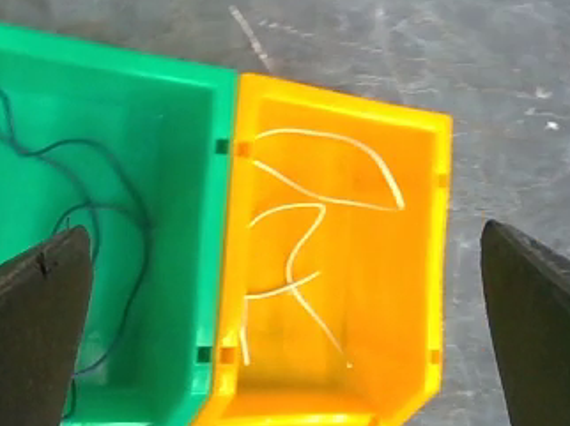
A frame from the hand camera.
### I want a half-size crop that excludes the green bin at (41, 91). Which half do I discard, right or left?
left

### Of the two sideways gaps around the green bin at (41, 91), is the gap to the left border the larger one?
no

